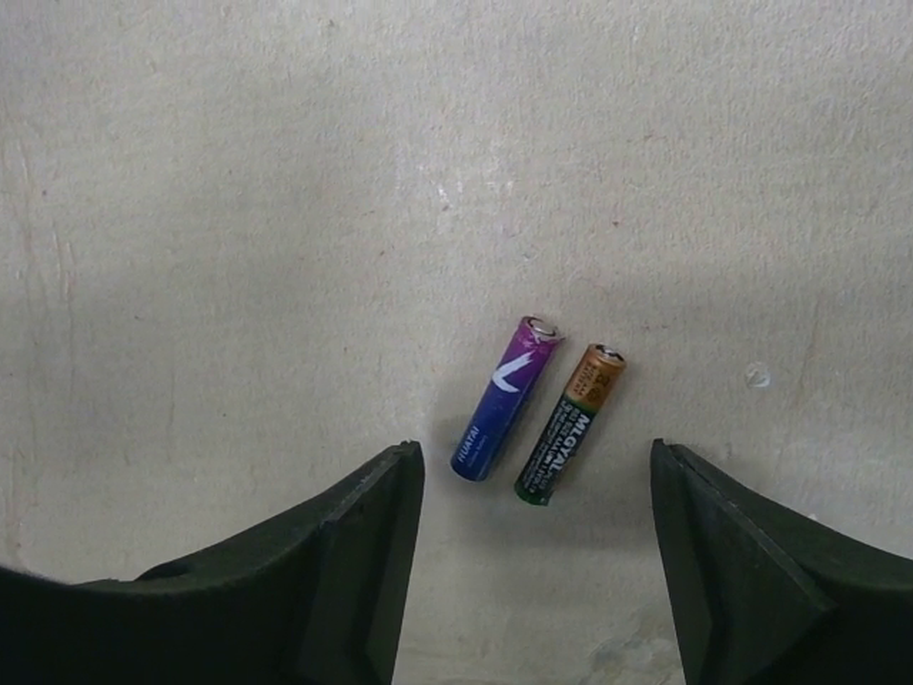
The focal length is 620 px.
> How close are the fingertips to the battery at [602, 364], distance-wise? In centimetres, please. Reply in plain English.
Distance from the fingertips to the battery at [602, 364]: 2.8 cm.
